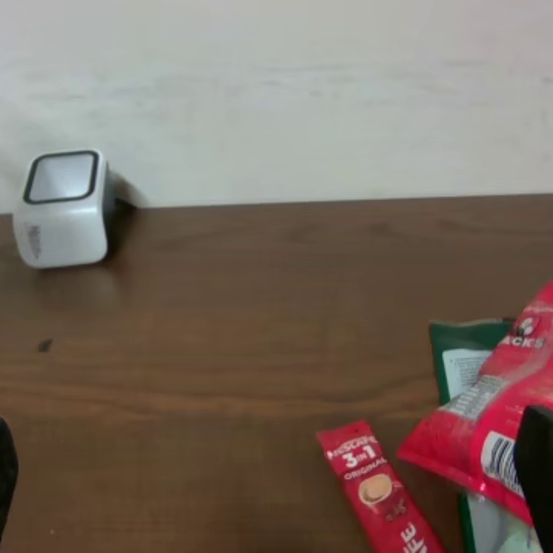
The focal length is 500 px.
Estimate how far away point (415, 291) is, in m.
0.437
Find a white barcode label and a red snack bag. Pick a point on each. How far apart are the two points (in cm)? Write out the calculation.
White barcode label: pixel (500, 444), depth: about 23.1 cm
Red snack bag: pixel (398, 529), depth: about 23.9 cm
Offset in the image plane: about 6.3 cm
Depth offset = 23.9 - 23.1 = 0.8 cm
Distance = sqrt(offset in the image plane^2 + depth offset^2) = sqrt(6.3^2 + 0.8^2) = 6.4 cm
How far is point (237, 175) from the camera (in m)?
0.607
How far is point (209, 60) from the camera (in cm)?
54.2
